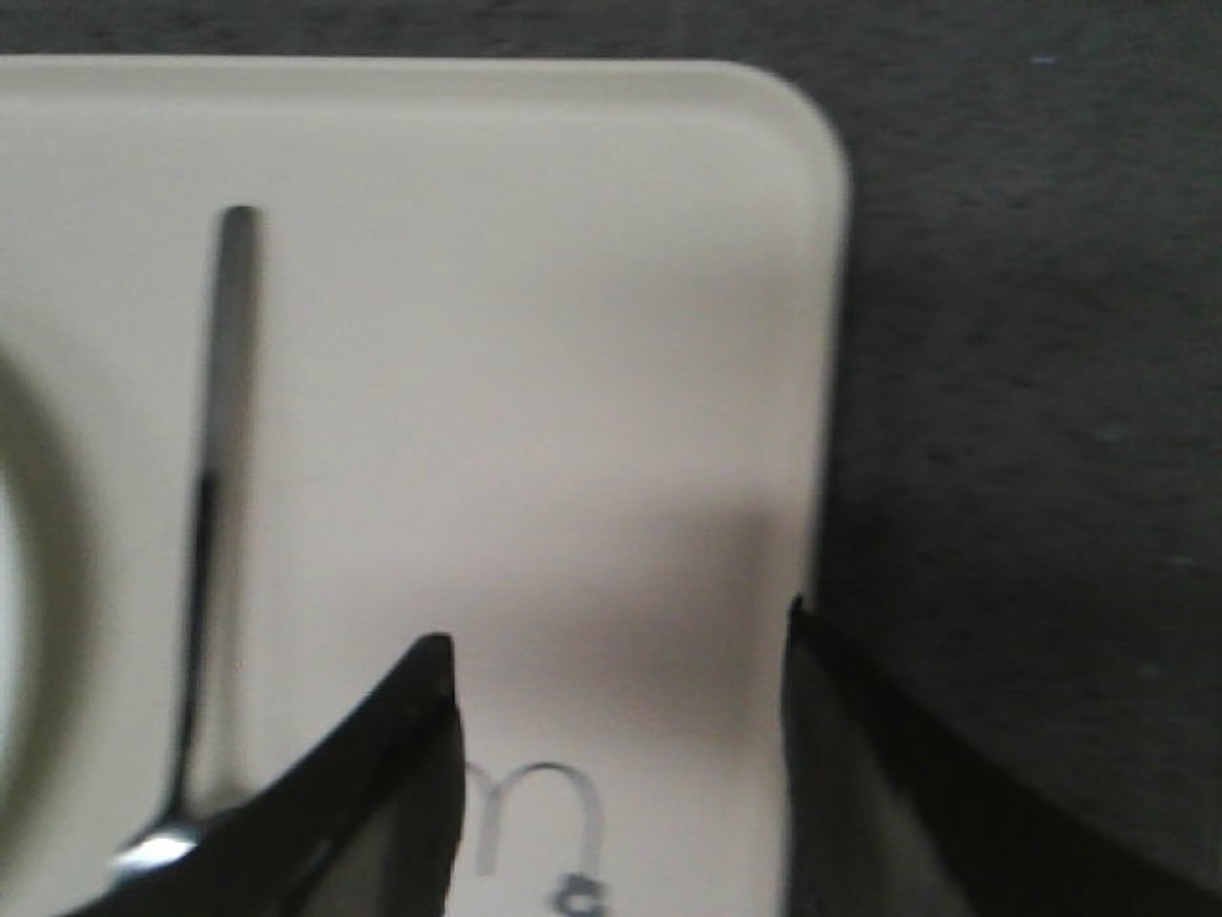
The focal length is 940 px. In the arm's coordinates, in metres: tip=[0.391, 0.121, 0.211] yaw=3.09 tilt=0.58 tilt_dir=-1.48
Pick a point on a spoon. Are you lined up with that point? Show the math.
Spoon: at (176, 830)
Spot straight below the gripper: (667, 670)
Error right in the image ≈ -0.106 m
Error up in the image ≈ -0.030 m
Image right, in the arm's axes = (cos(yaw), sin(yaw)) = (cos(3.09), sin(3.09)) = (-0.999, 0.052)
Image up, in the arm's axes = (-sin(yaw), cos(yaw)) = (-0.052, -0.999)
Move = error right × image right + error up × image up = -0.106 × (-0.999, 0.052) + (-0.030) × (-0.052, -0.999) = (0.107, 0.024) m
Target = tip + move = (0.391, 0.121) + (0.107, 0.024) = (0.498, 0.145) m
Length of the move = √(0.107² + 0.024²) = 0.110 m
Lined up (within 0.02 m)? 0.110 ≥ 0.02, so no
